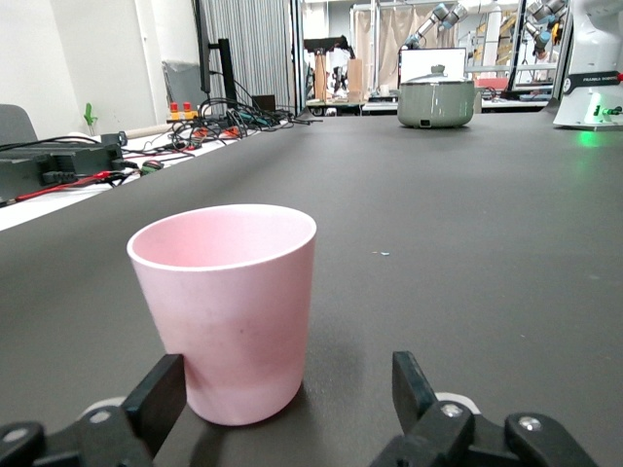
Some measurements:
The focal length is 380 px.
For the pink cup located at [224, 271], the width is 0.062 m.
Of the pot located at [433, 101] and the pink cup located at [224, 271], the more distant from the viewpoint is the pot.
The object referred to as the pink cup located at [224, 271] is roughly 0.099 m long.
